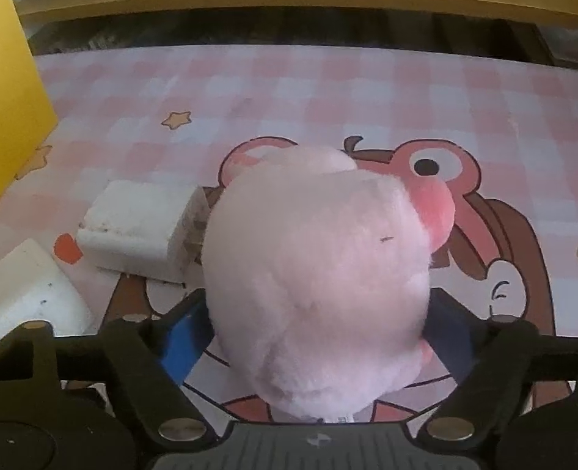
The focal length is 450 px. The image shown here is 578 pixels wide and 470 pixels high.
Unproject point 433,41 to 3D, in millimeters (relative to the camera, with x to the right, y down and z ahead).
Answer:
(164, -219, 469)

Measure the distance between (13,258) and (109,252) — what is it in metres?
0.044

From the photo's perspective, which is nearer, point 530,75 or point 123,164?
point 123,164

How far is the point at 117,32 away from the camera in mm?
439

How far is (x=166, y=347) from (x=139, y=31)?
43.5 centimetres

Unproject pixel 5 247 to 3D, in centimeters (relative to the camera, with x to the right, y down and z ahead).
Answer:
(-16.2, 1.1, 22.5)

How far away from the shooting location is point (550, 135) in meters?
0.239

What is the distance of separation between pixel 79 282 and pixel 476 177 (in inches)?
8.21

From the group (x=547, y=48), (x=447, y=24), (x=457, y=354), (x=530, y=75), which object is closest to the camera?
(x=457, y=354)

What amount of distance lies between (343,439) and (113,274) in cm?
17.6

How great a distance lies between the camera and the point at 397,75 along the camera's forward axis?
294mm

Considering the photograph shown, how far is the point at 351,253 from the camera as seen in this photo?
10.3 centimetres

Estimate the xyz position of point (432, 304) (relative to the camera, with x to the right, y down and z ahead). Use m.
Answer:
(0.037, 0.019, 0.115)

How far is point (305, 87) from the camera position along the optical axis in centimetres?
29.2

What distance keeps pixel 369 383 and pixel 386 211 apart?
0.044m

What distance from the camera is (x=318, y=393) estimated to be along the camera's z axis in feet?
0.360

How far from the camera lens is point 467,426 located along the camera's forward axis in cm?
5.7

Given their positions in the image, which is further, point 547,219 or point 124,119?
point 124,119

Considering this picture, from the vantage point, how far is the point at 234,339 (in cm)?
11.3

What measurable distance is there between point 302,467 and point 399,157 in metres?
0.210

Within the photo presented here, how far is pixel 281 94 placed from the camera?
0.952 ft

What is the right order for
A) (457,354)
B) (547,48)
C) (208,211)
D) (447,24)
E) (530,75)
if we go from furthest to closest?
1. (447,24)
2. (547,48)
3. (530,75)
4. (208,211)
5. (457,354)

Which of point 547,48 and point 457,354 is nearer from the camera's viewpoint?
point 457,354
